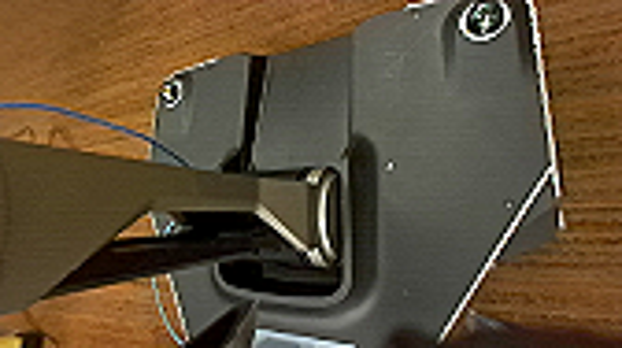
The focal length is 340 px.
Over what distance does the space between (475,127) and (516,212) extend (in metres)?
0.109

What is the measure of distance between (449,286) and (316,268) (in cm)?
17.1

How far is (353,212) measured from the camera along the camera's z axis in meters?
0.423

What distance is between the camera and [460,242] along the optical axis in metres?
0.381

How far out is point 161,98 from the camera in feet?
2.153

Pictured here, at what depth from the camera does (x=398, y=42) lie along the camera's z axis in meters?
0.467

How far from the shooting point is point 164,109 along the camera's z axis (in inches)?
25.76

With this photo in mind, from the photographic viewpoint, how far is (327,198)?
0.378m

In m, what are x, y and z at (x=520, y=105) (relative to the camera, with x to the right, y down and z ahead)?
(0.242, -0.079, 0.386)

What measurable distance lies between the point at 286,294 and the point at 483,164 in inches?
11.34

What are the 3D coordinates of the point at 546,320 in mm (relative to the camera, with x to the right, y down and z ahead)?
(345, 215, 489)

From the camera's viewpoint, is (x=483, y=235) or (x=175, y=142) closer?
(x=483, y=235)

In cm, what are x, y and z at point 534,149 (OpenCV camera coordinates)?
(24.8, -2.7, 37.0)

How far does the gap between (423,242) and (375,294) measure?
0.085 meters

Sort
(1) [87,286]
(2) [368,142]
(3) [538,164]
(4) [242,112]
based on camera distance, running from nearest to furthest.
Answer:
(1) [87,286] < (3) [538,164] < (2) [368,142] < (4) [242,112]

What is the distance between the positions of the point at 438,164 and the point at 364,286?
17.5 centimetres

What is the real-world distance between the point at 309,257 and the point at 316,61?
1.150 ft

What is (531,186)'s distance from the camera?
0.362m

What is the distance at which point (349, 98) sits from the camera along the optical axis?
0.516 metres

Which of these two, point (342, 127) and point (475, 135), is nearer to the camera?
point (475, 135)

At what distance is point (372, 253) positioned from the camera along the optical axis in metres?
0.414

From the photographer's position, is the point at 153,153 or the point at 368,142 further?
the point at 153,153

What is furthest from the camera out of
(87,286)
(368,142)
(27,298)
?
(368,142)
